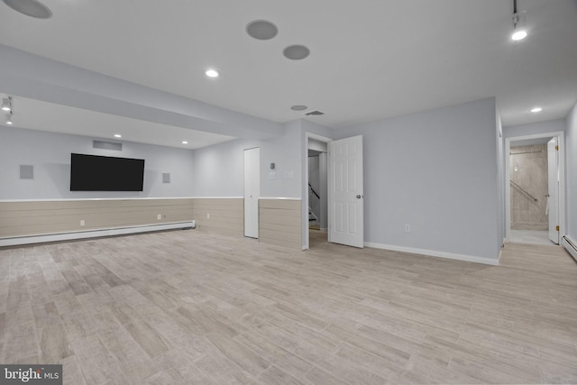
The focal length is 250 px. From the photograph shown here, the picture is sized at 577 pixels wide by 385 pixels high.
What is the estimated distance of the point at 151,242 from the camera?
228 inches

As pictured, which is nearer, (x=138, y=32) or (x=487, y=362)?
(x=487, y=362)

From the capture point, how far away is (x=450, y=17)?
205 centimetres

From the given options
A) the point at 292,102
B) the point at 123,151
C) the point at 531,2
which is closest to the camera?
the point at 531,2

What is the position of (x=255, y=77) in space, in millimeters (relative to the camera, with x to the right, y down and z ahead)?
(-404, -1405, 3117)

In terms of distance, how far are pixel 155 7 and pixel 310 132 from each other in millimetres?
3476

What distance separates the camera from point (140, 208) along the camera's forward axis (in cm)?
714

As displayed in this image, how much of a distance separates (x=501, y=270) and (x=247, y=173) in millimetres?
5170

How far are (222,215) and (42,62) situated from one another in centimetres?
498

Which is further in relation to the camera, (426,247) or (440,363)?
(426,247)

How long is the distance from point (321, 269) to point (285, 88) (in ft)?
8.37

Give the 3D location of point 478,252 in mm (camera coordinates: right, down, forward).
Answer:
(2878, 902, 3854)

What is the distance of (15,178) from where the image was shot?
5426 mm

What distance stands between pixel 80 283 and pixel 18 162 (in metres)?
4.42

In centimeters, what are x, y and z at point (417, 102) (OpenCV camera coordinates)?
(202, -141, 396)

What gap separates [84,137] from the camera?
6.25 m

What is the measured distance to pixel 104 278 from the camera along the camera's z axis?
3.27 meters

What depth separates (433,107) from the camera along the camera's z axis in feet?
13.8

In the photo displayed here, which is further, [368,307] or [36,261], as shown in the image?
[36,261]

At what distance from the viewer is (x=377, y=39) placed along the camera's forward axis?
234 cm

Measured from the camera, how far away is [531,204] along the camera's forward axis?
7.17 meters

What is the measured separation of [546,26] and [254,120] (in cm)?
380

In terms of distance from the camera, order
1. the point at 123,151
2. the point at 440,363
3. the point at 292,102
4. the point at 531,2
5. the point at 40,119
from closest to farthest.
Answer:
the point at 440,363
the point at 531,2
the point at 292,102
the point at 40,119
the point at 123,151
